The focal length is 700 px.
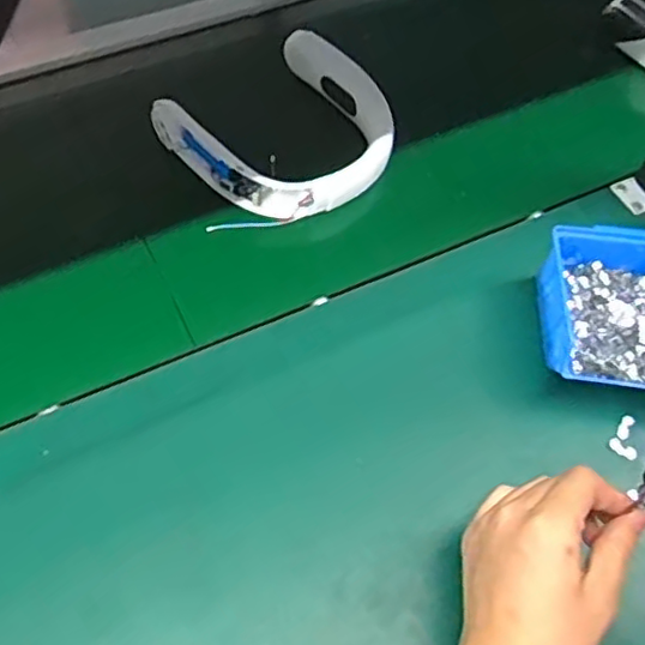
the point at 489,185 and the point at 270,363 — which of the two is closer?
the point at 270,363

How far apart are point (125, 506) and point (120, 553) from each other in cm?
3.3

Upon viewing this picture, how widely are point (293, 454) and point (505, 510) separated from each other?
0.173m

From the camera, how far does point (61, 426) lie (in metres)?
0.535

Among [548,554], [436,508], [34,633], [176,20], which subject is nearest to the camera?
[548,554]

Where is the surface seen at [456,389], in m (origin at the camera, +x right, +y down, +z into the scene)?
(0.111, 0.055, 0.597)

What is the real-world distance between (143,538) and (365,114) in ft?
1.552

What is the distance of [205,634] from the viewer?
1.545ft

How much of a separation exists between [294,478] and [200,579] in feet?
0.330

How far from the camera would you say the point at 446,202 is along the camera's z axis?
737 mm

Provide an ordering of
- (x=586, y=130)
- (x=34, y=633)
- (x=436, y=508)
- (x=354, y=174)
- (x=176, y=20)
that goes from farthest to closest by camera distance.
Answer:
(x=176, y=20) → (x=586, y=130) → (x=354, y=174) → (x=436, y=508) → (x=34, y=633)

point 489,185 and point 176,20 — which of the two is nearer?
point 489,185

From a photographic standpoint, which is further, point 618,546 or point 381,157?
point 381,157

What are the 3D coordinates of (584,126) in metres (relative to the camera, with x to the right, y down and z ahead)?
(0.278, -0.210, 0.764)

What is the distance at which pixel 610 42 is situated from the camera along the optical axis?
0.881m

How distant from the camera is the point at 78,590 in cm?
48.3

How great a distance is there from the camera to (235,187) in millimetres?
668

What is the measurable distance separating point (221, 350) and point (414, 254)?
0.244m

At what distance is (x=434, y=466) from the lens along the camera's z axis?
1.829ft

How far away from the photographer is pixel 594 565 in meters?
0.429

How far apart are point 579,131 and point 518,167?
0.079m

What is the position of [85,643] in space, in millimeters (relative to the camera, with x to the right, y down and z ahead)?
(-159, 215, 465)

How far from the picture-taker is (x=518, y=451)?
575mm
